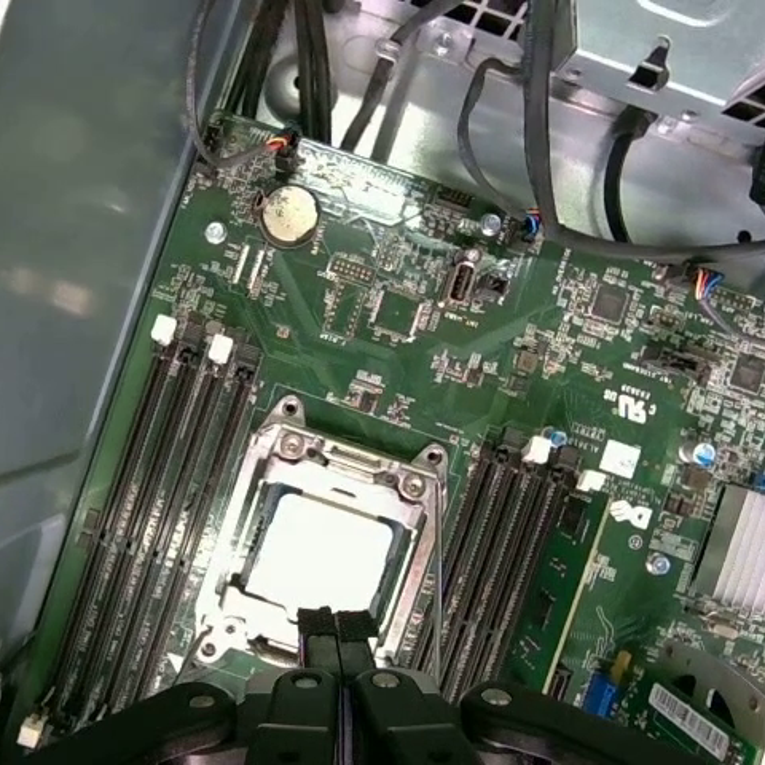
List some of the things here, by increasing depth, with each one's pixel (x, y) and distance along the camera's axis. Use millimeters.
black cable: [193, 125]; 200 mm
black RAM slot: [142, 491]; 227 mm
black RAM slot: [200, 421]; 228 mm
black cable: [631, 125]; 238 mm
black cable: [475, 90]; 242 mm
black cable: [375, 90]; 245 mm

